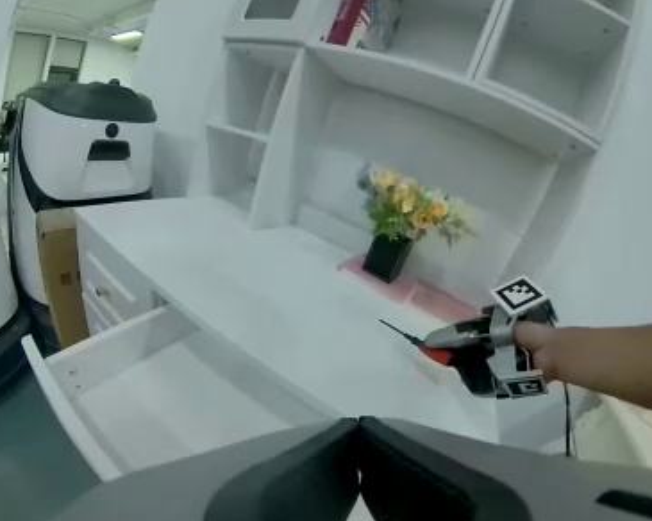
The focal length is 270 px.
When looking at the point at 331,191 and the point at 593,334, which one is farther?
the point at 331,191

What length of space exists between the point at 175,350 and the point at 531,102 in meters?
0.85

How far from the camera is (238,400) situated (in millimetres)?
416

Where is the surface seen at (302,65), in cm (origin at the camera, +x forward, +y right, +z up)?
(63.6, -7.0, 50.8)

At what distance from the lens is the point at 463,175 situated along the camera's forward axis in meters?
0.72

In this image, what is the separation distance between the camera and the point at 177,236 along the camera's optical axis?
612 millimetres

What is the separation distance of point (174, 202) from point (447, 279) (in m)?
0.90

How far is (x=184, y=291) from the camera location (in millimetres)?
435

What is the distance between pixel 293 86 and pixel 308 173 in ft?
1.00

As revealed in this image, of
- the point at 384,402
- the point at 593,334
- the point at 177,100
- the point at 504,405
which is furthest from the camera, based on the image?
the point at 177,100

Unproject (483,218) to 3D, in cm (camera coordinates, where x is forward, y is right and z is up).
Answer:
(71.3, 45.6, 13.4)

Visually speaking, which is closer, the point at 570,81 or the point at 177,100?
the point at 570,81

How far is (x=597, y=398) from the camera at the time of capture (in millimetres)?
567

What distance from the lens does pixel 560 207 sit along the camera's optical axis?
478 millimetres

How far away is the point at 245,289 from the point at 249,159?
2.323 feet

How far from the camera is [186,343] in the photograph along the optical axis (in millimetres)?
494

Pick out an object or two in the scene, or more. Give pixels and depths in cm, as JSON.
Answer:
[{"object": "drawer", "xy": [158, 388], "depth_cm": 38.6}]

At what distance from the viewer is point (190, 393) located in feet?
1.31
